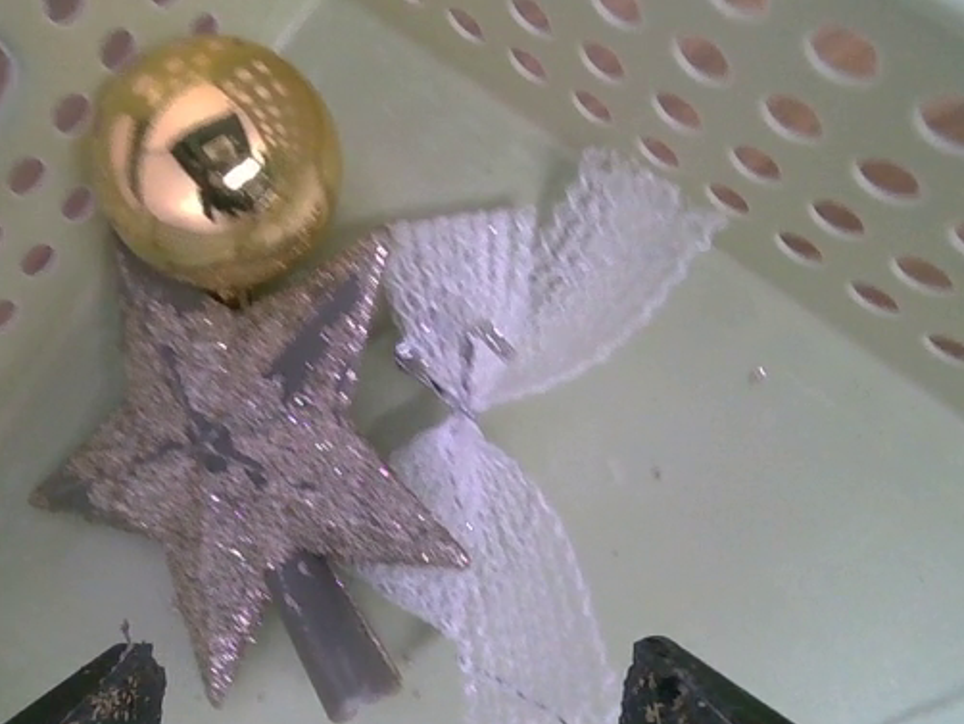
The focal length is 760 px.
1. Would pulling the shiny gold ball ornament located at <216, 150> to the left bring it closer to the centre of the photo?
no
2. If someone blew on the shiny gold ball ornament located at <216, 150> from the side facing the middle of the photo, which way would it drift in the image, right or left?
left
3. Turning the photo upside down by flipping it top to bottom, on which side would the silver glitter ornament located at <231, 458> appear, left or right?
left
